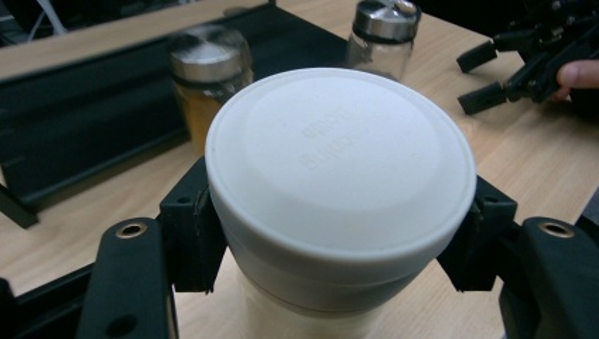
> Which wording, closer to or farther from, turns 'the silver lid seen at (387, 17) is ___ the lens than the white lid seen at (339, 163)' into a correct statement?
farther from
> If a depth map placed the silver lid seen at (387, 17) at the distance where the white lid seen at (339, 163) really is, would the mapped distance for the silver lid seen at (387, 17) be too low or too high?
too low
